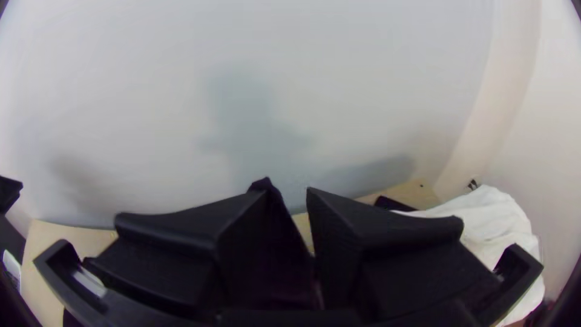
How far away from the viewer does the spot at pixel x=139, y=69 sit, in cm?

19 centimeters

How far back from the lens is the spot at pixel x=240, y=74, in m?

0.23 meters

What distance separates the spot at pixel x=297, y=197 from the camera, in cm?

40 centimeters

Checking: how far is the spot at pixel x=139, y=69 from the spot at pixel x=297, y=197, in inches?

14 inches

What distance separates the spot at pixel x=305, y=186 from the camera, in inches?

15 inches

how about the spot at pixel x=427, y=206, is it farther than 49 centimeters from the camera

No

